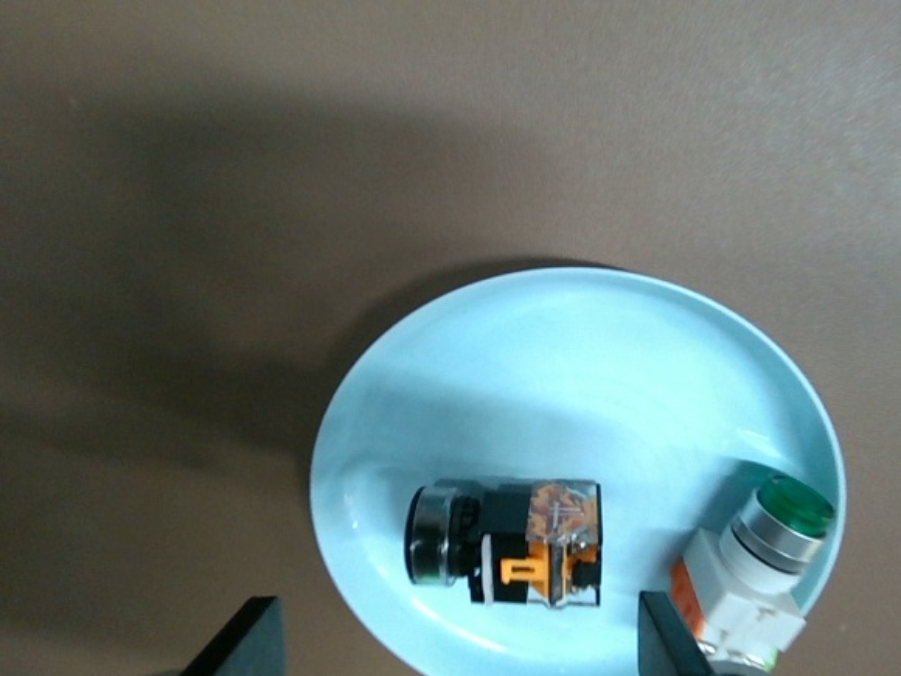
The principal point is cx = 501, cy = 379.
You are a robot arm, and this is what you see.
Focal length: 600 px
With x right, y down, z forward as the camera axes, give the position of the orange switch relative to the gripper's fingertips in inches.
[0.5, -0.4, 1.3]
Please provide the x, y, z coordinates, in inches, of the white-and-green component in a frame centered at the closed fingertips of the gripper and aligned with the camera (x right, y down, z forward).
[3.8, -0.1, 1.3]
